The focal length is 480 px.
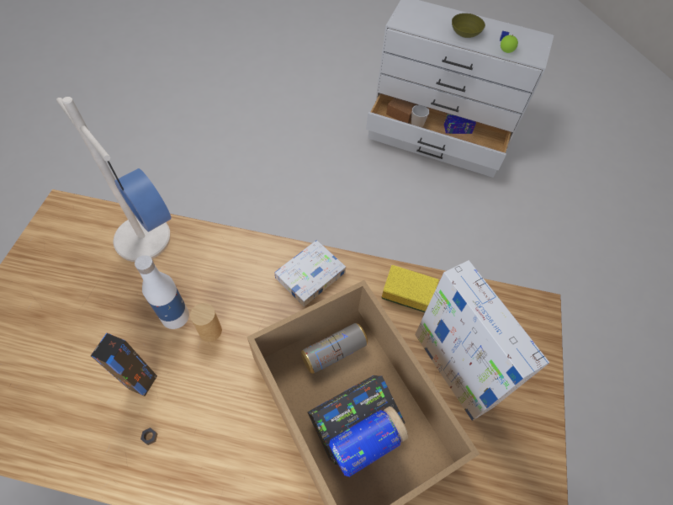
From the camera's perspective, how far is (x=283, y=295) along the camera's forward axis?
1.086m

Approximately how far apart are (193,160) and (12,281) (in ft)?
4.815

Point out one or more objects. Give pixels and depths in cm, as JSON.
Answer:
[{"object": "cylinder", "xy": [206, 321], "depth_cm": 95.2}, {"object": "nut", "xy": [145, 433], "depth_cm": 91.2}, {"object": "jar", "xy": [368, 440], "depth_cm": 80.5}]

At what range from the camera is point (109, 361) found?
792 mm

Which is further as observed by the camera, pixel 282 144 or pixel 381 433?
pixel 282 144

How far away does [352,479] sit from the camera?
88.9 cm

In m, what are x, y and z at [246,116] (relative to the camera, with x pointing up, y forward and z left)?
(0.745, 2.627, 0.492)

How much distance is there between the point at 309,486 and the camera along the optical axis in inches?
34.76

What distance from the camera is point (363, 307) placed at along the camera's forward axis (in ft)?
3.362

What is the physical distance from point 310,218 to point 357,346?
1.355 m

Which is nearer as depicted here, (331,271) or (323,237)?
(331,271)

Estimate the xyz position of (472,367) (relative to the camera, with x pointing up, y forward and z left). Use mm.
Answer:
(-206, 860, -244)

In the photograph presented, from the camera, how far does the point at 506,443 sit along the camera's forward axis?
0.936m

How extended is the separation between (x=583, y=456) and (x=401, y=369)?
1226 mm

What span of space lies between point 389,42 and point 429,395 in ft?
5.789

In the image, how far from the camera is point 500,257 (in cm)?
220.6

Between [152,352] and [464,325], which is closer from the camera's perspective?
[464,325]

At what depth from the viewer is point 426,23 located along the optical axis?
214.0 centimetres
